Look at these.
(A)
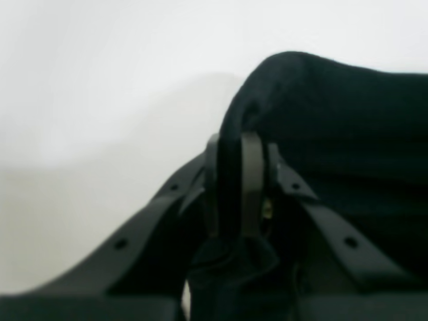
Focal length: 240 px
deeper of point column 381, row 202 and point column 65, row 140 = point column 65, row 140
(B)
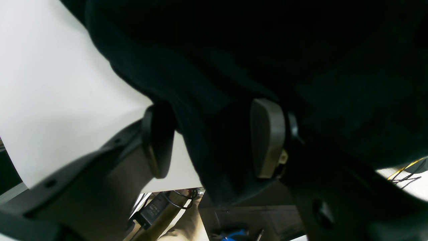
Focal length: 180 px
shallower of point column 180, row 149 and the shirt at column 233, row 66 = the shirt at column 233, row 66
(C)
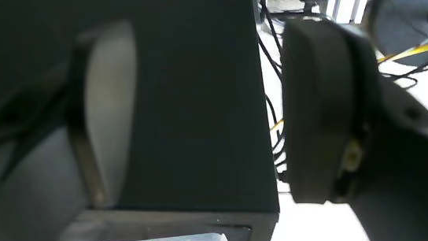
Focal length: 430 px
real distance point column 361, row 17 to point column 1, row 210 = 70.8 centimetres
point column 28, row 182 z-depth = 8.0 centimetres
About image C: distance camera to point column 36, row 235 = 8.5 centimetres
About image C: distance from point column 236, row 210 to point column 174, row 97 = 9.6 centimetres
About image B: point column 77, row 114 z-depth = 20.5 centimetres
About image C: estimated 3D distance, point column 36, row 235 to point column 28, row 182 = 1.2 centimetres
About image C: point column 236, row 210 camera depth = 25.2 centimetres
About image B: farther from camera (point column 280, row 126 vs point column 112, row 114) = point column 112, row 114
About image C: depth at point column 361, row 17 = 69.7 centimetres
